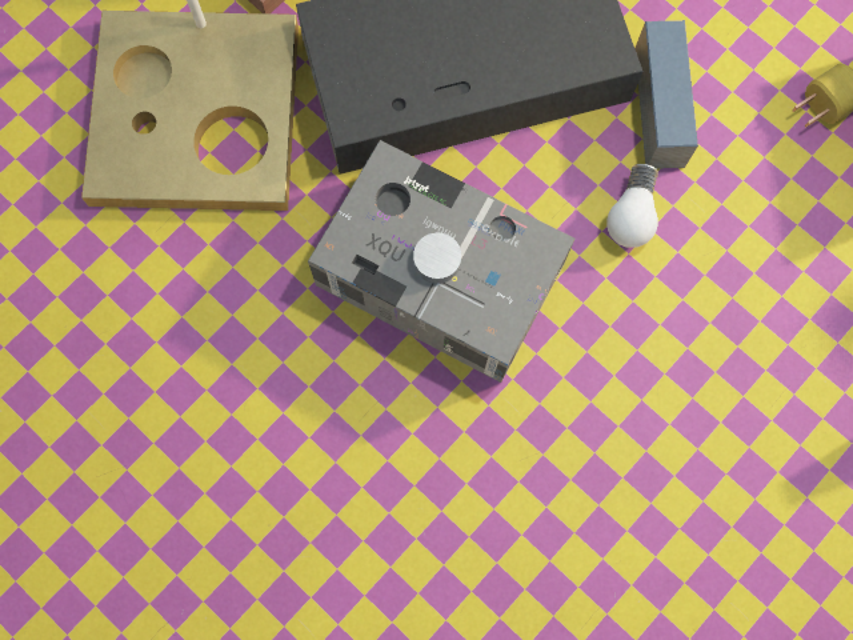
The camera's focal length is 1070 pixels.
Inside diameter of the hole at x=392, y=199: 0.021 m
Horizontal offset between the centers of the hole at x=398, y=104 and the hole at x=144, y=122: 0.160 m
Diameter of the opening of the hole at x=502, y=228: 0.015 m
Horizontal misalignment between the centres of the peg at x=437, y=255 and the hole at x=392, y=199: 0.046 m
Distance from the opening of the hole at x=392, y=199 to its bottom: 0.012 m
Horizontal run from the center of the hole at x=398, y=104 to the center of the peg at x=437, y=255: 0.104 m
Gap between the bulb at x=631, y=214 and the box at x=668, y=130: 0.007 m
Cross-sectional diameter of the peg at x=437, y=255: 0.027 m
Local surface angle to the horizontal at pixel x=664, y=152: 88°
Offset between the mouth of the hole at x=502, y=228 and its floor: 0.005 m
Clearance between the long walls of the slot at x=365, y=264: 0.006 m
